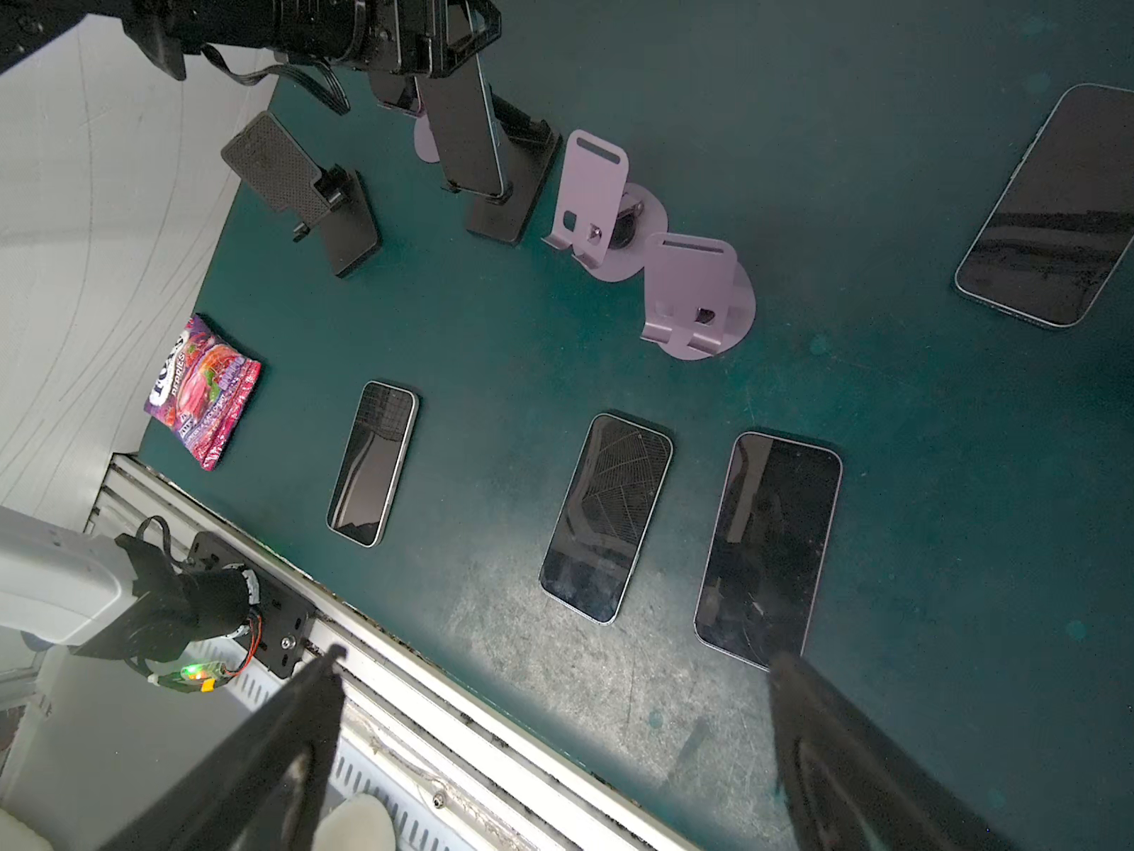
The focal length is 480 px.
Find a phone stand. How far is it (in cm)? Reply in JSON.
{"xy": [609, 214], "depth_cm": 36.0}
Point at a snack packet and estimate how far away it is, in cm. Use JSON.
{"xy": [207, 379], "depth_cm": 56.5}
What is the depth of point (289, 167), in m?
0.479
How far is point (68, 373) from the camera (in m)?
0.586
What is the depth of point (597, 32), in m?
0.479
